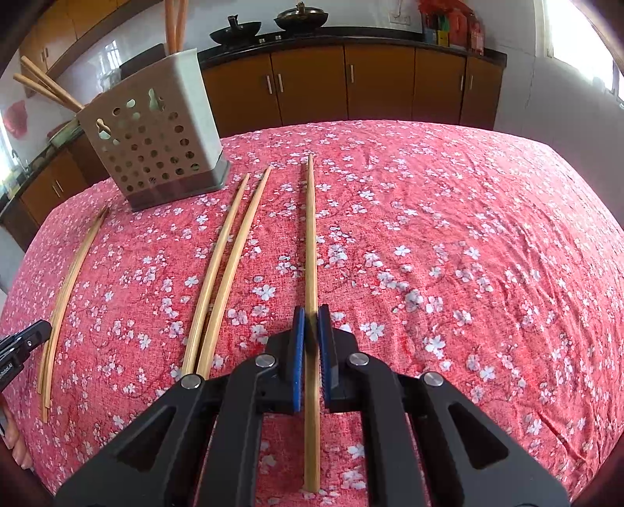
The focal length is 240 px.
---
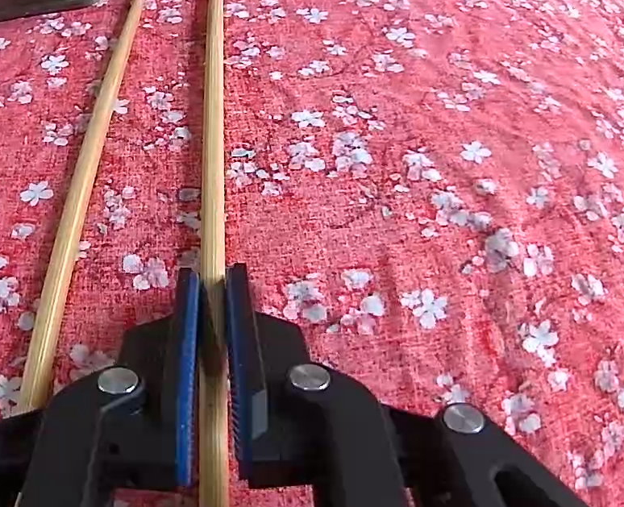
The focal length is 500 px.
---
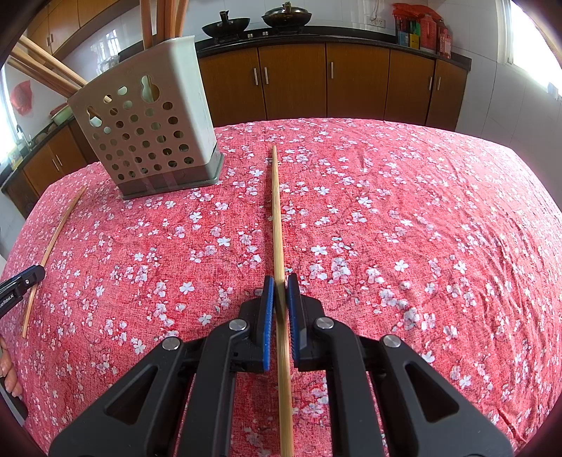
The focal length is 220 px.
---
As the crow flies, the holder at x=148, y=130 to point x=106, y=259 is 13cm.
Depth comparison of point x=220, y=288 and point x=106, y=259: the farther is point x=106, y=259.
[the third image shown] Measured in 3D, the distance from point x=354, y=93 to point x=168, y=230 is 140cm.
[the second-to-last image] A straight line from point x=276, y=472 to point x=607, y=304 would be 12cm long.
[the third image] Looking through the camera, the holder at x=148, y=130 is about 15cm away.
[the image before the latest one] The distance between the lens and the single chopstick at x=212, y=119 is 16cm.
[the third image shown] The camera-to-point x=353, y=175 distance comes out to 20cm.
